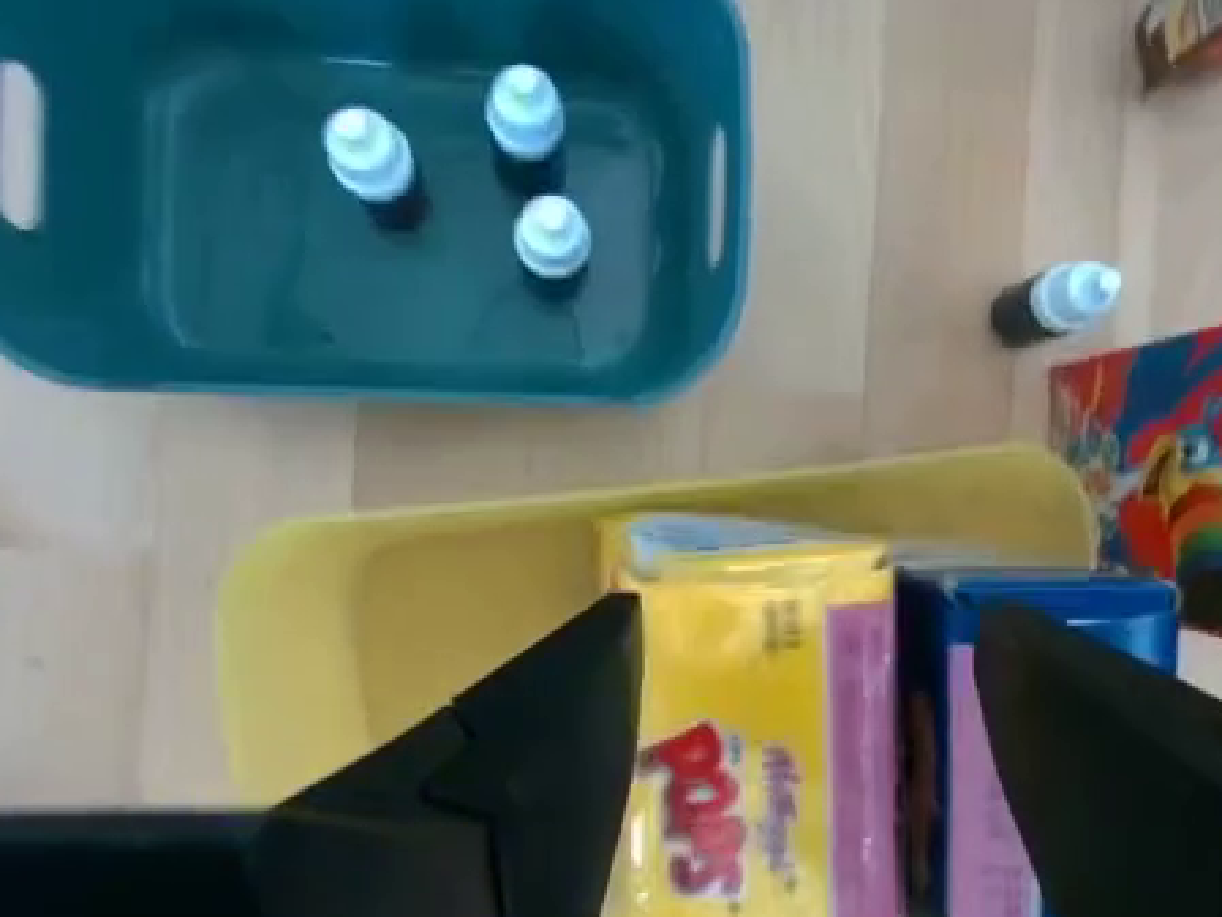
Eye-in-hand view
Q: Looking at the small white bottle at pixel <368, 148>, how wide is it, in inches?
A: 0.7 in wide.
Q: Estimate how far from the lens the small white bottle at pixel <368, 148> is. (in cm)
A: That's 19.6 cm.
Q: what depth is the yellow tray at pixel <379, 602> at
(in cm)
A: The depth is 23.6 cm.
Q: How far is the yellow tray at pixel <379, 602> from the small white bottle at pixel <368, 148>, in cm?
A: It's about 11.5 cm.
